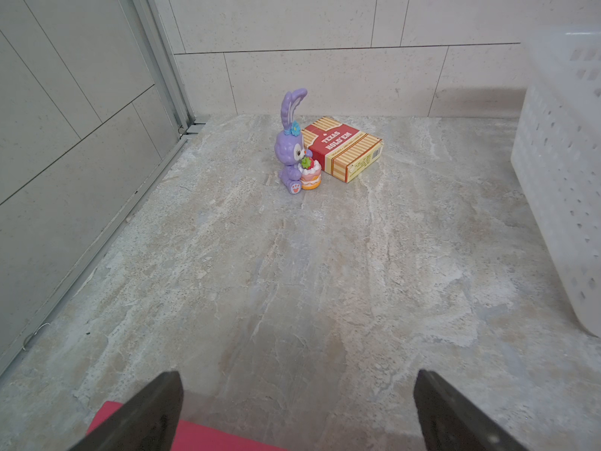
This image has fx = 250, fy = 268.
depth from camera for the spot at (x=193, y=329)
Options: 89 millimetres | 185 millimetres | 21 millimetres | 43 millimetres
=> 185 millimetres
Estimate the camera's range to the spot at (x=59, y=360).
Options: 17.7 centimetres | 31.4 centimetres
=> 17.7 centimetres
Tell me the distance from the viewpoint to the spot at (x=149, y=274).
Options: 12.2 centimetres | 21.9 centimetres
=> 21.9 centimetres
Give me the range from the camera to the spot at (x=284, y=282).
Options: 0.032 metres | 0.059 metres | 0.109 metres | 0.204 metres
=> 0.204 metres
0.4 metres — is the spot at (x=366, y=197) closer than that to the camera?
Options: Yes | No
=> Yes
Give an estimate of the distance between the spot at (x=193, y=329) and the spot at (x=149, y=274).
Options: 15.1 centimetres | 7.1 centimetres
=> 7.1 centimetres
